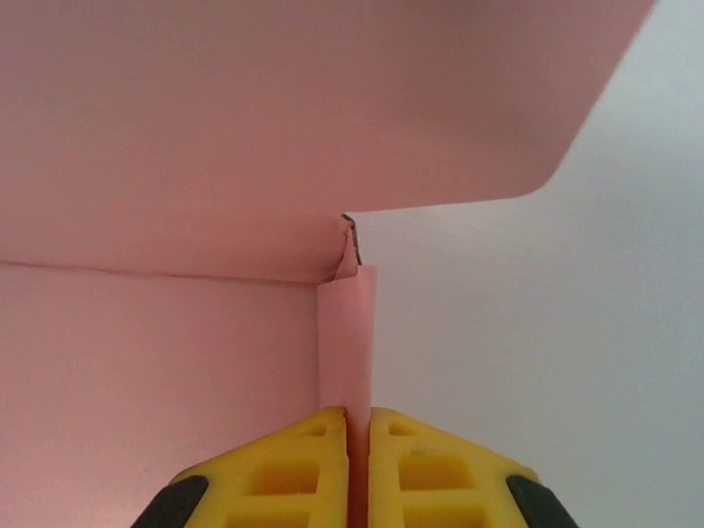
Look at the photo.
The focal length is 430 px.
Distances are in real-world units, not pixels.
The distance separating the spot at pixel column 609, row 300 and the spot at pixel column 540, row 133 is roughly 59 mm.
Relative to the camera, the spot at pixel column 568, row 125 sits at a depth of 143 mm.
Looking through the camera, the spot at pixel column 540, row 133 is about 144 mm away.
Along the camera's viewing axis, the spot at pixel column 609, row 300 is 131 mm out.
